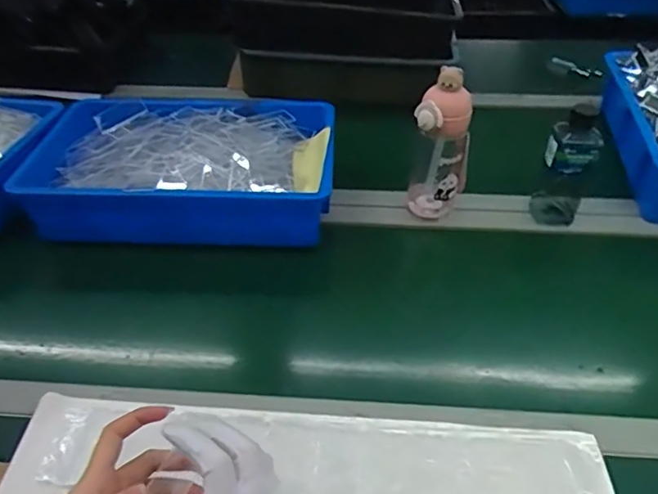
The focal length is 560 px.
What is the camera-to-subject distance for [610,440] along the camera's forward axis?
535 mm

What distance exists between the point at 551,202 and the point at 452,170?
0.559ft

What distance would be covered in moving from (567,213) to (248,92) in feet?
2.13

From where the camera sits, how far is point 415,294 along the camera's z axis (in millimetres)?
954

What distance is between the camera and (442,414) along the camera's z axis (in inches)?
21.84

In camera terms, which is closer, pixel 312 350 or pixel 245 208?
pixel 245 208

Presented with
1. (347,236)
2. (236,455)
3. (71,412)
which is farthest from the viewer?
(347,236)

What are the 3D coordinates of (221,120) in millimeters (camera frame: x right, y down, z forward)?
(-161, -188, 829)

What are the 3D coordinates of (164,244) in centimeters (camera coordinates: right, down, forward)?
(-23.4, -0.3, 78.5)

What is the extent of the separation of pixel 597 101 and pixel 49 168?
0.98m

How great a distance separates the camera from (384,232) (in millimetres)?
782

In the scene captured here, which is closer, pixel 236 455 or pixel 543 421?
pixel 236 455

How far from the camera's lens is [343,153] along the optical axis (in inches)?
48.52

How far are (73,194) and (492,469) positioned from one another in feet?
1.97

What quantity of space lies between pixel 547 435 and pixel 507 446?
40 mm

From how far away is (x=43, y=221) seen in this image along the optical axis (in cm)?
77.2

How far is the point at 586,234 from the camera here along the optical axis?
79.7 cm

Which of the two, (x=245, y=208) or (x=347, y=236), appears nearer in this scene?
(x=245, y=208)

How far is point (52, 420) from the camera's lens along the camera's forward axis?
1.738 feet

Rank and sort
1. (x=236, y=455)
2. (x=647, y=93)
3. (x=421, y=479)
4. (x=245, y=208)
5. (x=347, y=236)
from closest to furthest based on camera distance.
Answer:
(x=236, y=455) → (x=421, y=479) → (x=245, y=208) → (x=347, y=236) → (x=647, y=93)

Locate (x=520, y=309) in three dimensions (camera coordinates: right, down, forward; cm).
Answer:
(34.5, 11.4, 101.6)

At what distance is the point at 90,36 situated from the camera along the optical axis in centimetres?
112.5

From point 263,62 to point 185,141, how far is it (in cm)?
35.1
